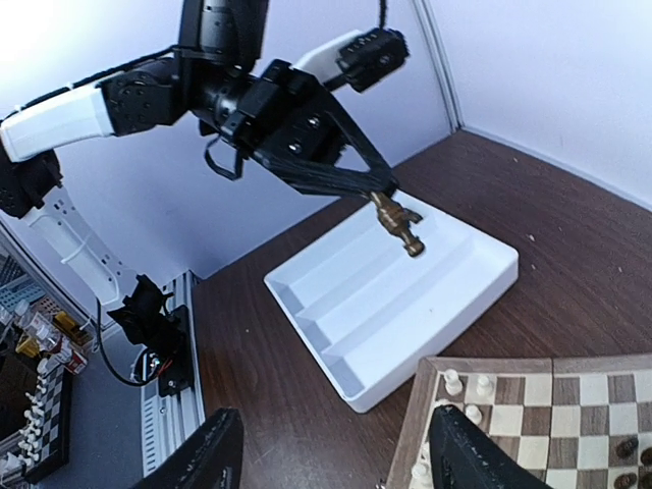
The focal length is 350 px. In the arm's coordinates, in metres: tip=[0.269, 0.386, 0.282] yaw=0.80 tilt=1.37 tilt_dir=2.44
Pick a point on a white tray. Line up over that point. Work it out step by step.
White tray: pixel (415, 297)
Spot straight below the gripper: below the picture
Error right in the picture ≈ 0.022 m
Error up in the picture ≈ 0.271 m
Picture right, in the arm's axes = (cos(yaw), sin(yaw)) = (cos(0.80), sin(0.80)) = (0.697, 0.717)
Picture up, in the arm's axes = (-sin(yaw), cos(yaw)) = (-0.717, 0.697)
Move = error right * picture right + error up * picture up = 0.022 * (0.697, 0.717) + 0.271 * (-0.717, 0.697) = (-0.179, 0.205) m
Target = tip + move = (0.269, 0.386) + (-0.179, 0.205) = (0.090, 0.591) m
Distance to move = sqrt((-0.179)^2 + 0.205^2) = 0.272 m
Lined up already (within 0.02 m)? 0.272 >= 0.02, so no
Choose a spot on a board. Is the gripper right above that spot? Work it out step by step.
Board: pixel (557, 415)
Spot straight below the gripper: below the picture
Error right in the picture ≈ 0.129 m
Error up in the picture ≈ 0.061 m
Picture right, in the arm's axes = (cos(yaw), sin(yaw)) = (cos(0.80), sin(0.80)) = (0.697, 0.717)
Picture up, in the arm's axes = (-sin(yaw), cos(yaw)) = (-0.717, 0.697)
Move = error right * picture right + error up * picture up = 0.129 * (0.697, 0.717) + 0.061 * (-0.717, 0.697) = (0.046, 0.135) m
Target = tip + move = (0.269, 0.386) + (0.046, 0.135) = (0.315, 0.521) m
Distance to move = sqrt(0.046^2 + 0.135^2) = 0.143 m
Lined up (within 0.02 m)? 0.143 >= 0.02, so no
